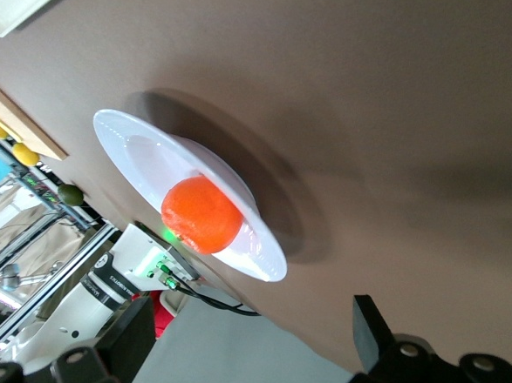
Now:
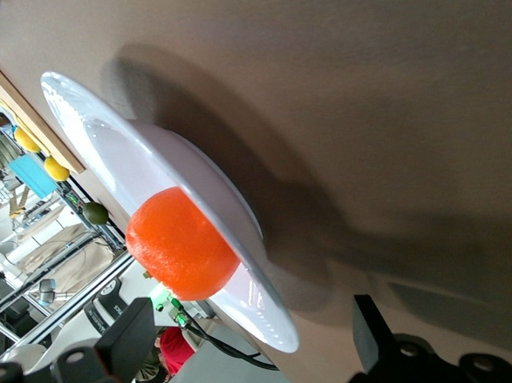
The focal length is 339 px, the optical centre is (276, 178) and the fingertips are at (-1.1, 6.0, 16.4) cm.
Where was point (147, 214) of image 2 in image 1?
[180, 196]
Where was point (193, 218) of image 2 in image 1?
[213, 195]
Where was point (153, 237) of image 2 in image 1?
[185, 211]
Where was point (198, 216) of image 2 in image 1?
[217, 193]
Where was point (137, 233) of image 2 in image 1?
[173, 211]
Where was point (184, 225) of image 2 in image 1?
[207, 200]
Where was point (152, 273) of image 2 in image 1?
[185, 237]
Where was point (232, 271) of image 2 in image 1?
[237, 231]
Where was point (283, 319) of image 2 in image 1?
[278, 255]
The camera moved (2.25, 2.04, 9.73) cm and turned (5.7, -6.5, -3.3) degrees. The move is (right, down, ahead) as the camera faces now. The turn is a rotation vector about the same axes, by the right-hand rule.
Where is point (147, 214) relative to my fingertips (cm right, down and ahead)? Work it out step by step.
Match in image 1: (180, 196)
Lens distortion: small
Without the rotation = (180, 196) rotated by (-5.7, 6.5, 3.3) degrees = (218, 225)
Disparity in x = 218 − 147 = 71 px
Pixels from centre = 218 − 276 = -58 px
Depth = (focal length × move right − pixels from centre × move ahead) ÷ disparity = (339 × 2.25 − (-58) × 9.73) ÷ 71 = (762.75 − (-564.34)) ÷ 71 = 1327.09 ÷ 71 = 18.7 cm
Right of the camera = (x − centre x) × depth ÷ focal length = (147 − 276) × 18.7 ÷ 339 = -7.1 cm
Down from the camera = (y − centre y) × depth ÷ focal length = (214 − 178) × 18.7 ÷ 339 = 2.0 cm
From the fingertips = (right, down, depth) − fingertips = (-7.1, 2.0, 18.7) − (-1.1, 6.0, 16.4) = (-6.0, -4.0, 2.3) cm
Would closing now pinch that exact spot? no
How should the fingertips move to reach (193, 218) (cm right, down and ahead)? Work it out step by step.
Match in image 1: (213, 195)
Lens distortion: small
Without the rotation = (213, 195) rotated by (-5.7, 6.5, 3.3) degrees = (250, 226)
Disparity in x = 250 − 193 = 57 px
Pixels from centre = 250 − 276 = -26 px
Depth = (focal length × move right − pixels from centre × move ahead) ÷ disparity = (339 × 2.25 − (-26) × 9.73) ÷ 57 = (762.75 − (-252.98)) ÷ 57 = 1015.73 ÷ 57 = 17.8 cm
Right of the camera = (x − centre x) × depth ÷ focal length = (193 − 276) × 17.8 ÷ 339 = -4.4 cm
Down from the camera = (y − centre y) × depth ÷ focal length = (218 − 178) × 17.8 ÷ 339 = 2.1 cm
From the fingertips = (right, down, depth) − fingertips = (-4.4, 2.1, 17.8) − (-1.1, 6.0, 16.4) = (-3.3, -3.9, 1.4) cm
Would closing now pinch that exact spot? no
